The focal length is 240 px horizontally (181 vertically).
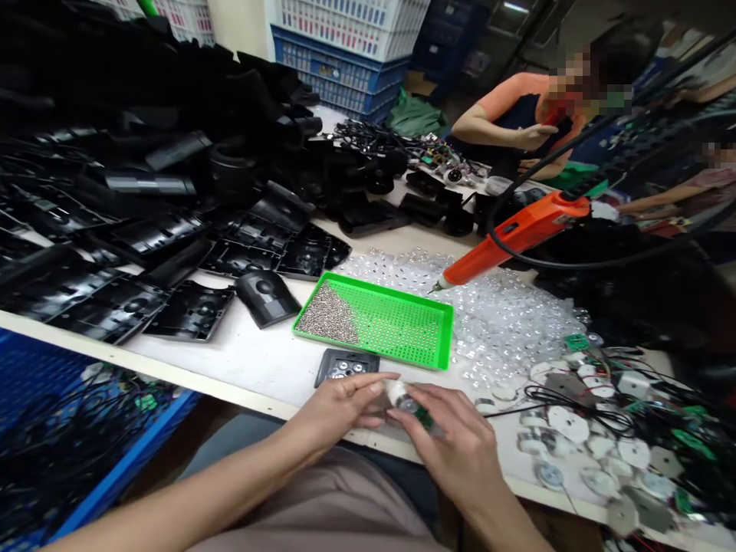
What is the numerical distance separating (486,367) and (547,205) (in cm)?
36.7

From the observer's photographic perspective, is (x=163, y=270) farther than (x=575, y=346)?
No

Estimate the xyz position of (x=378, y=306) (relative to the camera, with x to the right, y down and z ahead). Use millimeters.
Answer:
(19, 72, 436)

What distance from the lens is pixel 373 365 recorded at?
1.138 ft

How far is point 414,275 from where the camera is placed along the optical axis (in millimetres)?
485

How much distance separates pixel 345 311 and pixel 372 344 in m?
0.081

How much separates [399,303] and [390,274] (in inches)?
3.06

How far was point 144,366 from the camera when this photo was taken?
305 millimetres

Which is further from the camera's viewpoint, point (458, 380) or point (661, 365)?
point (661, 365)

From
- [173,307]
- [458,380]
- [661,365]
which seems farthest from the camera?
[661,365]

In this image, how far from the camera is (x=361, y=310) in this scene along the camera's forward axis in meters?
0.420

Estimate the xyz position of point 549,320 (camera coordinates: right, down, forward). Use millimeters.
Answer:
(347, 114, 465)

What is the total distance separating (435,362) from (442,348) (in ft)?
0.104

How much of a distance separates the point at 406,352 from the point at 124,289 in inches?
17.18

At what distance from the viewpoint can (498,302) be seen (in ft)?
1.570

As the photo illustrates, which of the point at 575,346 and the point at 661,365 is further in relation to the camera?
the point at 661,365

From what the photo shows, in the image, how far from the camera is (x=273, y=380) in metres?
0.331

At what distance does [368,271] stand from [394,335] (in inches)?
6.47

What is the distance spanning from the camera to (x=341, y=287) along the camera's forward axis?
1.444 feet

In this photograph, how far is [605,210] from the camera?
85.1cm

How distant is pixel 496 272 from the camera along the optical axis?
0.576 metres

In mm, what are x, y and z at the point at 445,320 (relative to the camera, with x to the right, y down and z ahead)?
(141, 107, 445)

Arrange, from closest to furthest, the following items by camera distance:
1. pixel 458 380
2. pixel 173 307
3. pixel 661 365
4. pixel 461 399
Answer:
pixel 461 399, pixel 173 307, pixel 458 380, pixel 661 365
